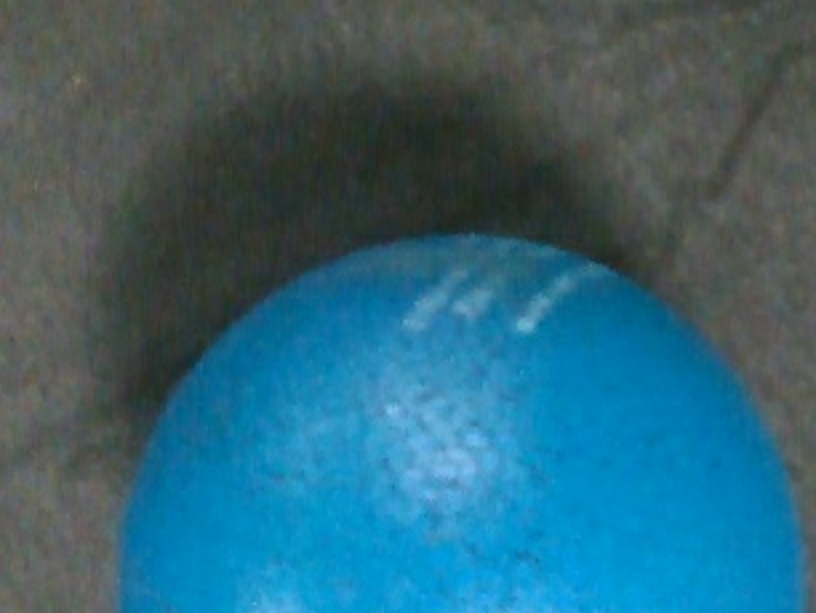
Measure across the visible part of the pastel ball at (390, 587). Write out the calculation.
Actual size ~ 5.7 cm
Endpoints: (121, 587), (801, 587)
Apparent size = 801 - 121 = 680 px
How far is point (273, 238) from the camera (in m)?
0.18
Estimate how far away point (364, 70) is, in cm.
18.2
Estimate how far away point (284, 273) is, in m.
0.18
